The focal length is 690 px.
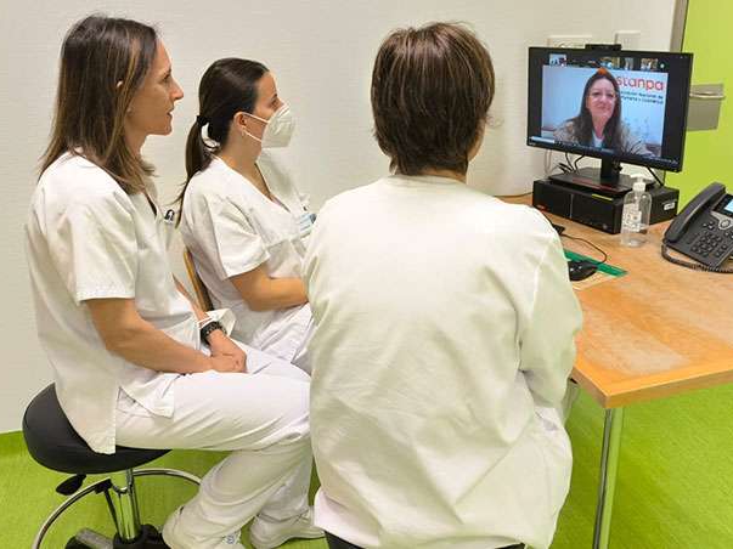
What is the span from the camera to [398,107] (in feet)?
3.41

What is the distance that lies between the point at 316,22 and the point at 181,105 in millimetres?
476

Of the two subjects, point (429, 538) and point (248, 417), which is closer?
point (429, 538)

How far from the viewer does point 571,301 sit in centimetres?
107

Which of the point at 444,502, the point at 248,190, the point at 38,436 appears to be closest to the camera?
the point at 444,502

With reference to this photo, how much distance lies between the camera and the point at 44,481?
7.15 feet

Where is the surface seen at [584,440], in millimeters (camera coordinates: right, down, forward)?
(735, 560, 2316)

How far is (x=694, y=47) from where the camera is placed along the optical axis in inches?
98.5

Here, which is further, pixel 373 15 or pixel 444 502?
pixel 373 15

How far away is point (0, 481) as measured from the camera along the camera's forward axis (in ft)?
7.16

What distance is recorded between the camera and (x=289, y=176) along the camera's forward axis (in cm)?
203

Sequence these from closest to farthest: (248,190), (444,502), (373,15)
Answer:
(444,502), (248,190), (373,15)

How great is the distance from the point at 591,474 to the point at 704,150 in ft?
4.68

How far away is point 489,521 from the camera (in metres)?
1.06

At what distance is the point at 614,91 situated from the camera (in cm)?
202

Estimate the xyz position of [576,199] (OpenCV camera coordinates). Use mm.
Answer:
(654, -233, 2134)

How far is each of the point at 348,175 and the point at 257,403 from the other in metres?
1.02

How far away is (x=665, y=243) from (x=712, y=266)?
0.18 metres

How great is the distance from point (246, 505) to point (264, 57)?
1282 millimetres

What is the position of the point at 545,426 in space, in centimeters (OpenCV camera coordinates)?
(31, 26, 119)

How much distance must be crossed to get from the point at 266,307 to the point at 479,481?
91 cm

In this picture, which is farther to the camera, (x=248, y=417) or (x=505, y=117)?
(x=505, y=117)

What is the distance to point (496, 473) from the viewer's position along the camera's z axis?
1073mm
